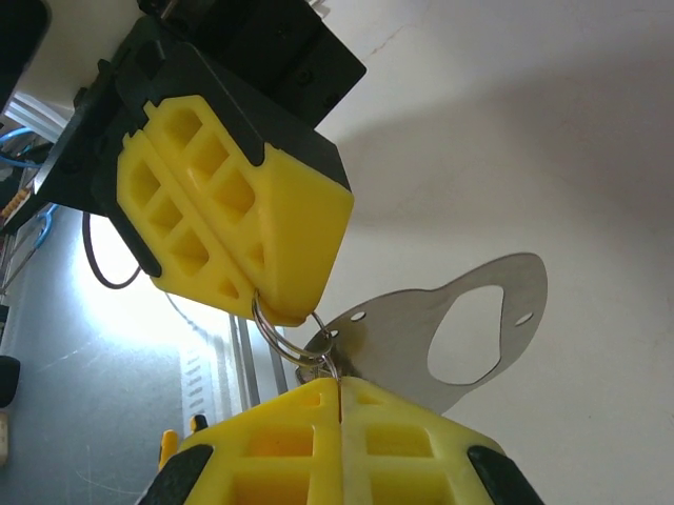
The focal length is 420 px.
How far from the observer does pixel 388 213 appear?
36.2 cm

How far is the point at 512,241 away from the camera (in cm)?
29.5

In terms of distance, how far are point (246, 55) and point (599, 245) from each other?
9.65 inches

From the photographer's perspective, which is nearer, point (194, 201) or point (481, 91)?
point (194, 201)

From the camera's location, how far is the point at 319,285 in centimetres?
10.5

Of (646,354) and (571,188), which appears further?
(571,188)

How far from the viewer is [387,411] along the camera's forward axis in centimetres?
7.4

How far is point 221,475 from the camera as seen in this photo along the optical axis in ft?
0.187

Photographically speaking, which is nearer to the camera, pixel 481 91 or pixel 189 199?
pixel 189 199

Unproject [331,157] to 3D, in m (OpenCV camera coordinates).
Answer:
(-0.001, -0.028, 0.122)

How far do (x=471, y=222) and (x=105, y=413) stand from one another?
42.1 centimetres

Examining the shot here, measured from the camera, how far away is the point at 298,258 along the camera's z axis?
0.100m

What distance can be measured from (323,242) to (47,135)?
2.354ft

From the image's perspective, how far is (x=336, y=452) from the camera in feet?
0.202

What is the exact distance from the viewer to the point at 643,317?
237 millimetres

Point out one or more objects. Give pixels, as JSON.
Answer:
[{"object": "thinner ring", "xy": [333, 367]}, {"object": "flat silver tag", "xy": [421, 341]}]

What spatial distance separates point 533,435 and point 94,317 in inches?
20.50

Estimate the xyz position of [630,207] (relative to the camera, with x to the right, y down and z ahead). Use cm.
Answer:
(19.0, -2.9, 26.4)
